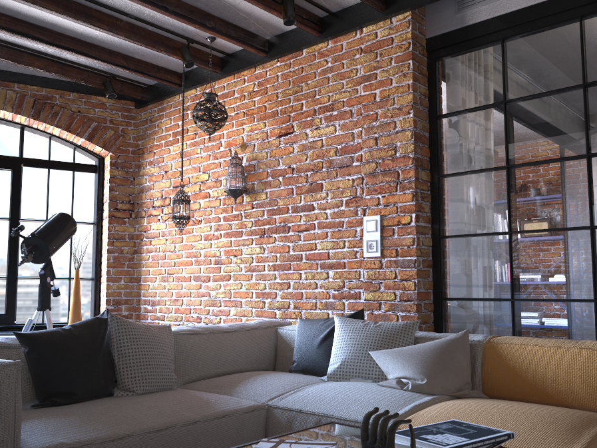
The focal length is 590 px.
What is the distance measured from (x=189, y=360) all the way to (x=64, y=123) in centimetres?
299

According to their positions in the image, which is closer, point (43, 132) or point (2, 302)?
point (43, 132)

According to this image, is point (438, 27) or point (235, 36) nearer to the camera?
point (438, 27)

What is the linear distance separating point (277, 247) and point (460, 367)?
5.97 ft

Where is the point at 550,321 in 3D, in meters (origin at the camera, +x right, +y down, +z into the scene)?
(1.34, 0.52, 3.16)

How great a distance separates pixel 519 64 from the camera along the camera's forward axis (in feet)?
11.1

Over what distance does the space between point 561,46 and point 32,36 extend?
340 cm

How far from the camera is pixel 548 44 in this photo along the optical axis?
3.29 meters

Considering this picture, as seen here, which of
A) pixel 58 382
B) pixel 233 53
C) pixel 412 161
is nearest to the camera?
pixel 58 382

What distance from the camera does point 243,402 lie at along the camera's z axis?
8.59 feet

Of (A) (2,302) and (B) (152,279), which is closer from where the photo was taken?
(B) (152,279)

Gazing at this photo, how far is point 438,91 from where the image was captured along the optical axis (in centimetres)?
371

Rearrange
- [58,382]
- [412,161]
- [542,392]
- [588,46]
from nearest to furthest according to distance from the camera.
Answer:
[58,382] → [542,392] → [588,46] → [412,161]

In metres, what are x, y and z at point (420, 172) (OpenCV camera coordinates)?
(0.74, -0.31, 3.60)

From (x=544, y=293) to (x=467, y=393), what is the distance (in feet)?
2.95

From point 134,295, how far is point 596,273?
3.83m

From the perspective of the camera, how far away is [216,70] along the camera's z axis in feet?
15.4

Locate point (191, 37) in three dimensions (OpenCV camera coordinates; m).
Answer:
(-0.79, -1.38, 4.37)

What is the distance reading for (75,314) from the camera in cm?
511

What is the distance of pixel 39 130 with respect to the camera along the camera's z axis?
5313mm

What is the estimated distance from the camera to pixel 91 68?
4916mm

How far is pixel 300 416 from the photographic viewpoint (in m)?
2.50

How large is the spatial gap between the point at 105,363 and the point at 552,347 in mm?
1989
